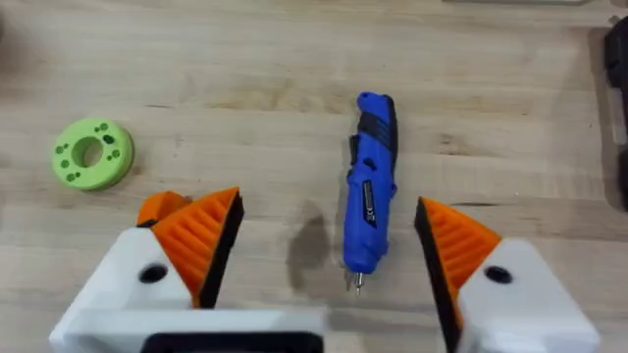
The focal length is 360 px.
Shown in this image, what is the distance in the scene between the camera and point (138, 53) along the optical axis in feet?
1.564

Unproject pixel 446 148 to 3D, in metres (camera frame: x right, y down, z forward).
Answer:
(0.155, -0.028, 0.434)

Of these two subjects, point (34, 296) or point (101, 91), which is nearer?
point (34, 296)

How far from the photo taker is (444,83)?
45.4 centimetres

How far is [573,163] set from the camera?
1.396ft

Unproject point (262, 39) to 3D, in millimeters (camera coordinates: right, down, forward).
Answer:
(-74, -175, 476)

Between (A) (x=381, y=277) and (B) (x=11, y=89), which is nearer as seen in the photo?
(A) (x=381, y=277)

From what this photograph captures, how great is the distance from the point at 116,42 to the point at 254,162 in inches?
10.09

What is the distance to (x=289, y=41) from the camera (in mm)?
474

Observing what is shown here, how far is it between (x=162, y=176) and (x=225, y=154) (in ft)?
0.262

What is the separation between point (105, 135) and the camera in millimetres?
428

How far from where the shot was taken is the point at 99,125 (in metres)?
0.432

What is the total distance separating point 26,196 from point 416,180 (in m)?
0.471

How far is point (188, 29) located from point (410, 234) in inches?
15.40

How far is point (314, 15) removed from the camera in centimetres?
48.2

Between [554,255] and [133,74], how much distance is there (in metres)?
0.557

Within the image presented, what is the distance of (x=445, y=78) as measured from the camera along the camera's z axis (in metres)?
0.455

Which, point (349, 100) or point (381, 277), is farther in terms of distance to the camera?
point (349, 100)

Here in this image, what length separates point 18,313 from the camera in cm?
40.5

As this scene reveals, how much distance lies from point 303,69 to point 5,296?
1.443ft

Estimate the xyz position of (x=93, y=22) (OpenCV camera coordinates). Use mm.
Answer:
(-307, -205, 490)
